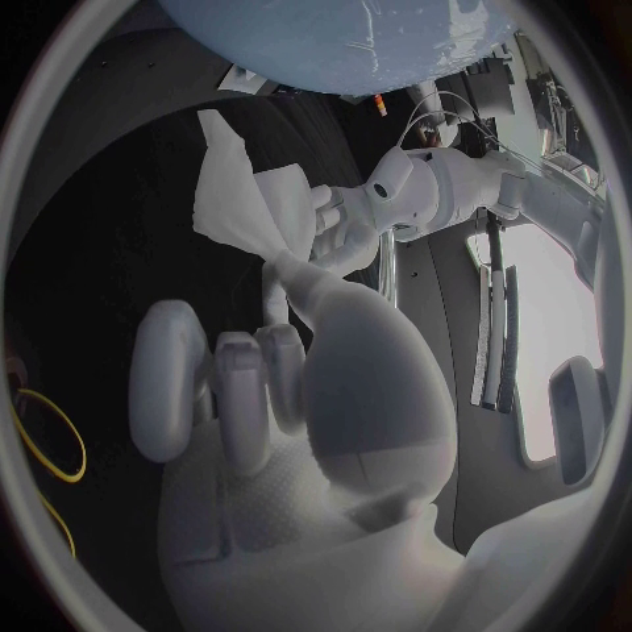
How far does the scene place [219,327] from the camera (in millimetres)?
499

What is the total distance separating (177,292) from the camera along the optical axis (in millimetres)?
398
